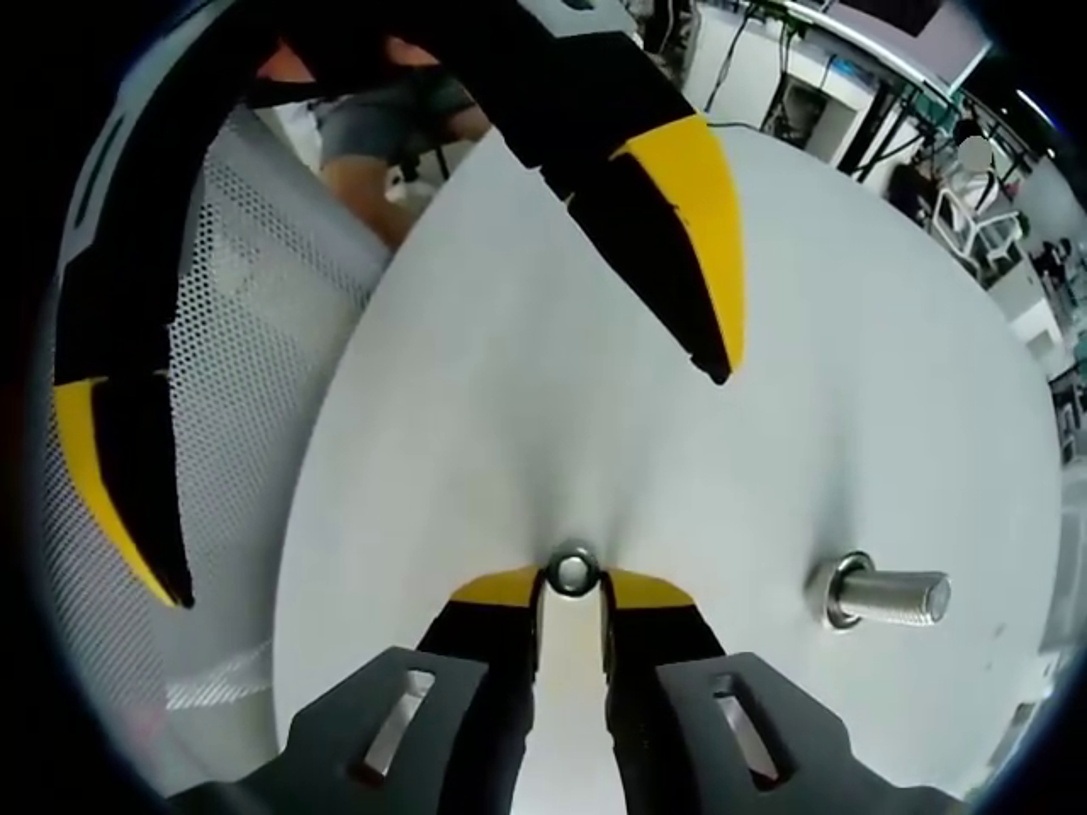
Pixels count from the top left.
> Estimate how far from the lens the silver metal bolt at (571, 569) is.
12.2 cm
